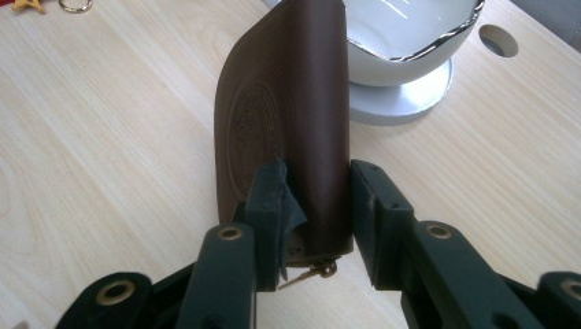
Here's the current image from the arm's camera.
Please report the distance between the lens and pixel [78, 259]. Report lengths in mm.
175 mm from the camera.
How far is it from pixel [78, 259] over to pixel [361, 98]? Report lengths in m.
0.225 m or so.
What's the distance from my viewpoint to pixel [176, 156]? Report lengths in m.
0.211 m.
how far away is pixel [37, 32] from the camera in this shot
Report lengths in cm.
About 23.1 cm.
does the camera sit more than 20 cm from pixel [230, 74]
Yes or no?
No
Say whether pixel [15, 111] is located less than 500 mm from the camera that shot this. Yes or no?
Yes
